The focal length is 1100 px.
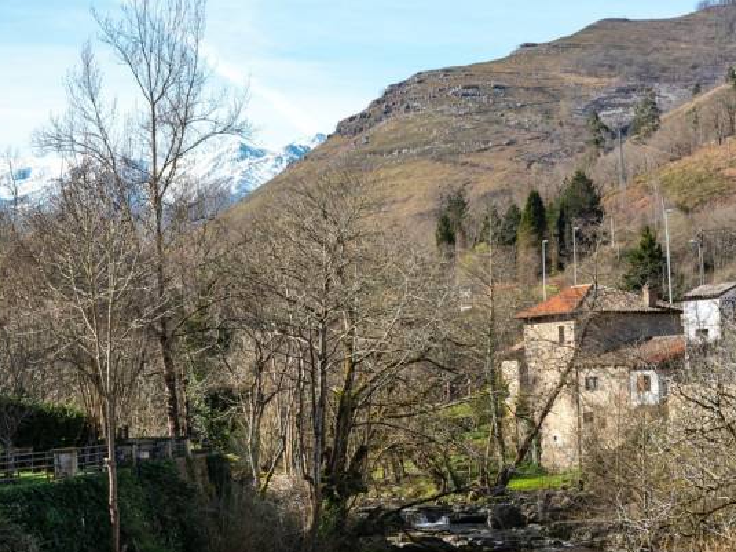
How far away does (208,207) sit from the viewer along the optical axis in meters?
34.7

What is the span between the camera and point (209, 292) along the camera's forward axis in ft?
108

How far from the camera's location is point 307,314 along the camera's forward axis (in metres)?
29.0

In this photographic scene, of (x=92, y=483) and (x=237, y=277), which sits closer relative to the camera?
(x=92, y=483)

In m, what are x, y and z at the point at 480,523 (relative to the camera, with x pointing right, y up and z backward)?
(4.52, -9.94, -43.92)

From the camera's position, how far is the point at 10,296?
3351 cm

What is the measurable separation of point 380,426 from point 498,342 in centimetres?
1817

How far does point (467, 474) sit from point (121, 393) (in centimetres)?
2314

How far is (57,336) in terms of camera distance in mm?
29032

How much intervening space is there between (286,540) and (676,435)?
42.2 ft

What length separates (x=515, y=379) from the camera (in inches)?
2045

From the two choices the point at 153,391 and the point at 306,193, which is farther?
the point at 153,391

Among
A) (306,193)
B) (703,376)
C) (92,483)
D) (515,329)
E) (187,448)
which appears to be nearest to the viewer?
(703,376)

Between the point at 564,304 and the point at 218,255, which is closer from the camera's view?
the point at 218,255

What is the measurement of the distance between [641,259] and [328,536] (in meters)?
49.8

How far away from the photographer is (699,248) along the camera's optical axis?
3077 inches

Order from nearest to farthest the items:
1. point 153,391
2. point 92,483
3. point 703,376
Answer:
point 703,376 < point 92,483 < point 153,391

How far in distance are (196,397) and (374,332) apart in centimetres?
929

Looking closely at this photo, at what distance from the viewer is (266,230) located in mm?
36605

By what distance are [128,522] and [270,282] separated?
10.8 metres

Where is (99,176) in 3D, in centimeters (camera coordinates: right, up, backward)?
(-720, 266, -2993)

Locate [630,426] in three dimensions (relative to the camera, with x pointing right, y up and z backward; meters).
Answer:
(9.02, -5.15, -37.41)

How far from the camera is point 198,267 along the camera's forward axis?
3181 cm
